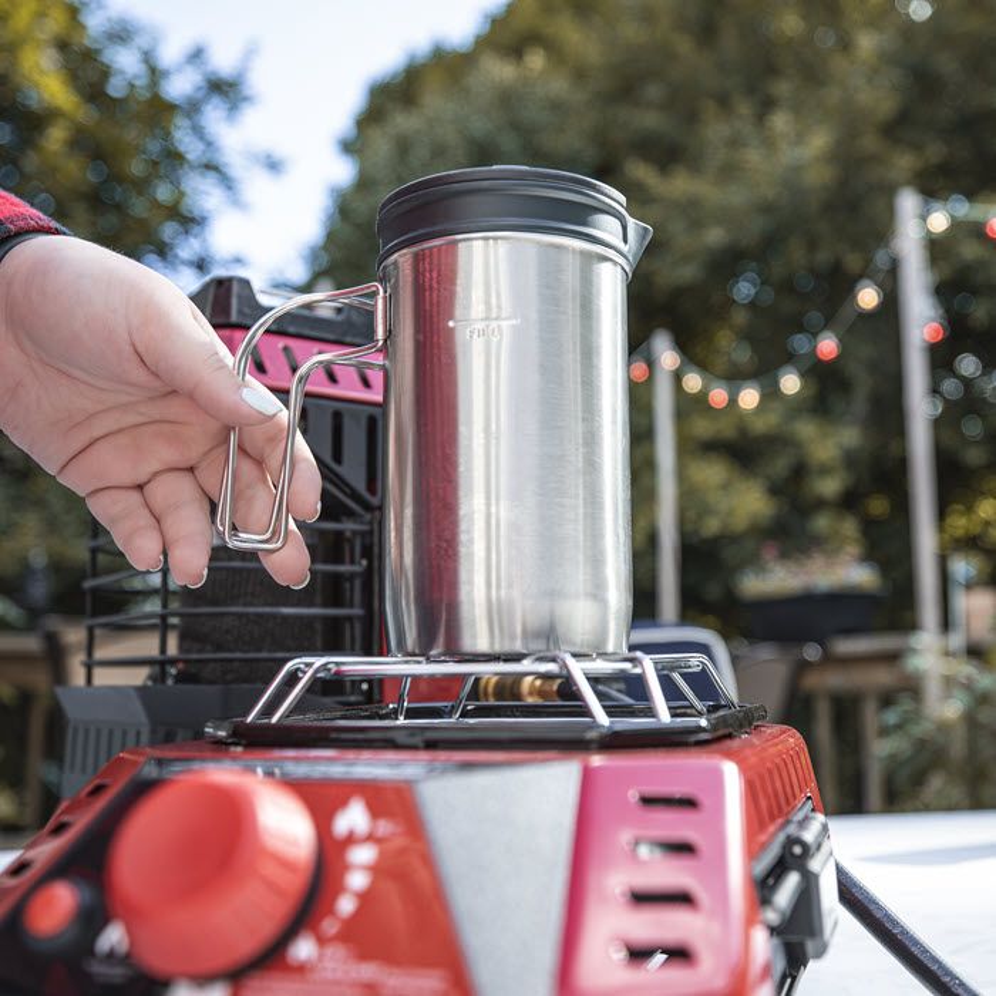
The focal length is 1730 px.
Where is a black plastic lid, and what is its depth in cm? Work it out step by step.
Position in the image: (508, 209)
Opposite edges: (380, 207), (648, 229)
Apparent size = sqrt((648 - 380)^2 + (229 - 207)^2) = 269 px
True size: about 9.8 cm
Depth = focal length * true size / apparent size = 1730 * 9.8 / 269 = 63.0 cm
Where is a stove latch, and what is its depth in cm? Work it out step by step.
Position in the image: (798, 888)
Opposite edges: (797, 972), (801, 807)
Apparent size = sqrt((801 - 797)^2 + (972 - 807)^2) = 165 px
True size: about 5.3 cm
Depth = focal length * true size / apparent size = 1730 * 5.3 / 165 = 55.6 cm
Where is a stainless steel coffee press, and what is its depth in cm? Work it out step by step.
Position in the image: (491, 414)
Opposite edges: (491, 653), (495, 167)
Apparent size = sqrt((495 - 491)^2 + (653 - 167)^2) = 486 px
True size: about 17.7 cm
Depth = focal length * true size / apparent size = 1730 * 17.7 / 486 = 63.0 cm
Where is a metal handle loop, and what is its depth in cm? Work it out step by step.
Position in the image: (295, 406)
Opposite edges: (232, 548), (366, 283)
Apparent size = sqrt((366 - 232)^2 + (548 - 283)^2) = 297 px
True size: about 11.9 cm
Depth = focal length * true size / apparent size = 1730 * 11.9 / 297 = 69.3 cm
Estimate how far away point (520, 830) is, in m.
0.504
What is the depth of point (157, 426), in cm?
80.6
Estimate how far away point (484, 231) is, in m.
0.625
